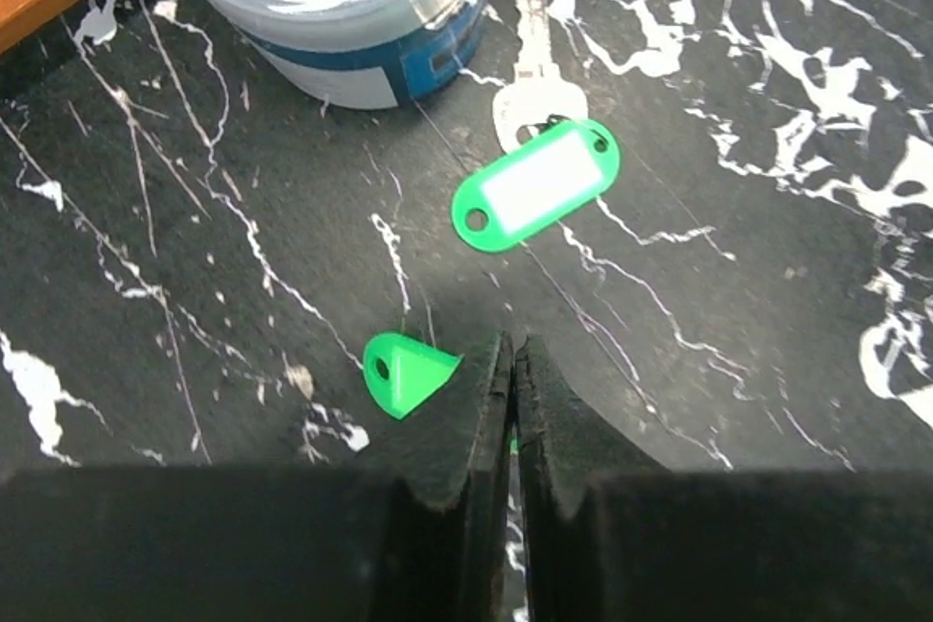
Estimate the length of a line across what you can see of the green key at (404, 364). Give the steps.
Physical size ≈ 2.1 cm
Opposite edges: (372, 397), (426, 343)
Apparent size = √((426 − 372)² + (397 − 343)²) = 76 px
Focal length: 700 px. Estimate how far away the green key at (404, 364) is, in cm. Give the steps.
Distance from the camera = focal length × physical size ÷ apparent size = 700 × 2.1 ÷ 76 = 19.3 cm
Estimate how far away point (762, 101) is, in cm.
19.7
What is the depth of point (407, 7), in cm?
12.8
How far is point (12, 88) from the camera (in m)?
0.184
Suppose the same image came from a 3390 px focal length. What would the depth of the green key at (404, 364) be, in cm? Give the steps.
Distance from the camera = focal length × physical size ÷ apparent size = 3390 × 2.1 ÷ 76 = 93.7 cm
